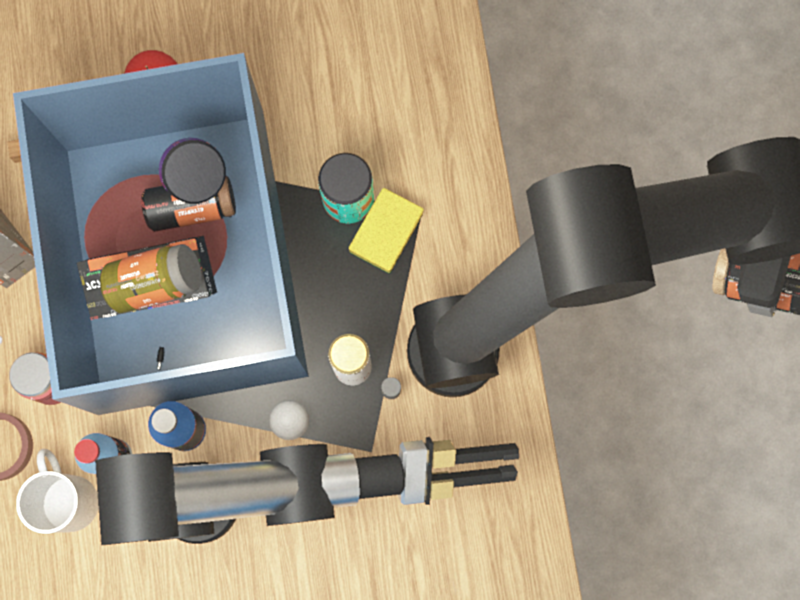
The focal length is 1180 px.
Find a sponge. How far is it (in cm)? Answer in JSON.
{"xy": [386, 230], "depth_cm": 167.8}
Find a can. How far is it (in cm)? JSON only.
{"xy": [192, 170], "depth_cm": 154.7}
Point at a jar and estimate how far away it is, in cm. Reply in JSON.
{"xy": [182, 213], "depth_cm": 159.9}
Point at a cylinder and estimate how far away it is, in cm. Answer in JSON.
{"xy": [391, 388], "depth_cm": 162.1}
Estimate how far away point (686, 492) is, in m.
2.376
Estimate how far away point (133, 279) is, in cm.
146.1
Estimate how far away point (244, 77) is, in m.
1.517
